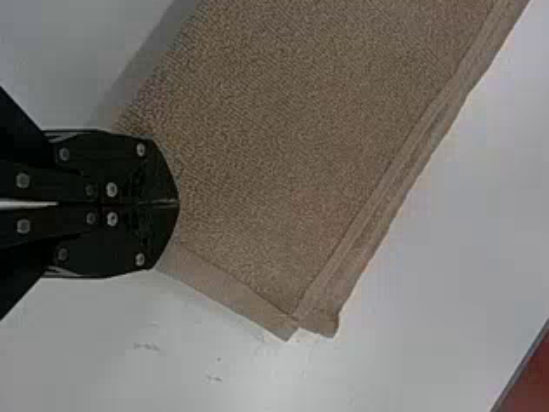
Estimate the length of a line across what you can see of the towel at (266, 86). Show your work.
Physical size ≈ 16.5 cm
Endpoints: (177, 33), (416, 174)
Size in the image = √((416 − 177)² + (174 − 33)²) = 277 px
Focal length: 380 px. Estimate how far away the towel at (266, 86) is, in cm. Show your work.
Depth = focal length × physical size / size in the image = 380 × 16.5 / 277 = 22.6 cm
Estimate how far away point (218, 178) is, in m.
0.211
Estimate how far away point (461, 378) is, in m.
0.330
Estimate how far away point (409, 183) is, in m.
0.251
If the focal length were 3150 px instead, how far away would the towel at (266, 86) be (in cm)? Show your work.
Depth = focal length × physical size / size in the image = 3150 × 16.5 / 277 = 187.6 cm
